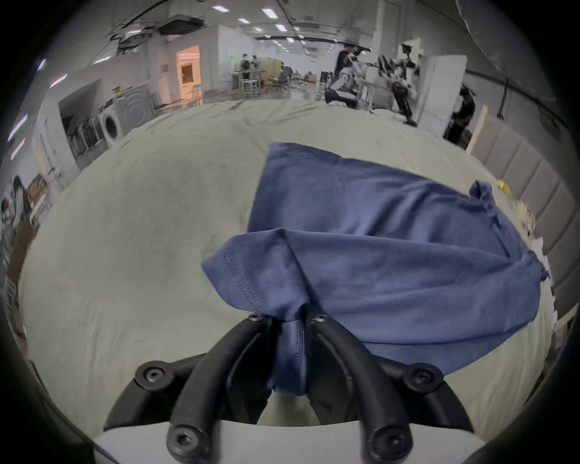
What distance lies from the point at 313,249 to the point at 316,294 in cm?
4.0

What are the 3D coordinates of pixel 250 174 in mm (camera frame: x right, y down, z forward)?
(-49, -71, 201)

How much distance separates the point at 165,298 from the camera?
0.10 m

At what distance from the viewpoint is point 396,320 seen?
0.387ft

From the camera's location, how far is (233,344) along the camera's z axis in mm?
82

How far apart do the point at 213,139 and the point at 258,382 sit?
0.37 meters

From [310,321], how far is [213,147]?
0.29 m

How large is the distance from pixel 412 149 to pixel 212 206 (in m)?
0.49

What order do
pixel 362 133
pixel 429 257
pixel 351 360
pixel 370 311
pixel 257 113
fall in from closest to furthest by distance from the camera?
pixel 351 360 → pixel 370 311 → pixel 429 257 → pixel 362 133 → pixel 257 113

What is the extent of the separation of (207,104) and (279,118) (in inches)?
21.15

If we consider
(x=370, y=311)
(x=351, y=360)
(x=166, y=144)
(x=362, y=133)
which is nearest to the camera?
(x=351, y=360)

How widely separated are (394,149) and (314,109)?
334 mm

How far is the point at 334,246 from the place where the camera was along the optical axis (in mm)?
154

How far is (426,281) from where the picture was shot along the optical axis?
0.14 meters

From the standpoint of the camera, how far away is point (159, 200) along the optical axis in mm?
172

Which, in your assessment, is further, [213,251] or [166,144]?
[166,144]

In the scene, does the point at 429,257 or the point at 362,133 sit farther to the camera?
the point at 362,133

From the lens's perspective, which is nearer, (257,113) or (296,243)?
(296,243)

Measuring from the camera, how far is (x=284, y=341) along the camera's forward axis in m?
0.11

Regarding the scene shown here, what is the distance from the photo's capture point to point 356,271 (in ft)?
0.48

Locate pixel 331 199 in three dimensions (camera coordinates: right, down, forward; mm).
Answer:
(51, -41, 205)

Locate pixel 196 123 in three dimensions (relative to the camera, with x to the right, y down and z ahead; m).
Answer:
(-0.269, -0.315, 0.381)

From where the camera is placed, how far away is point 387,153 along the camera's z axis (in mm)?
290
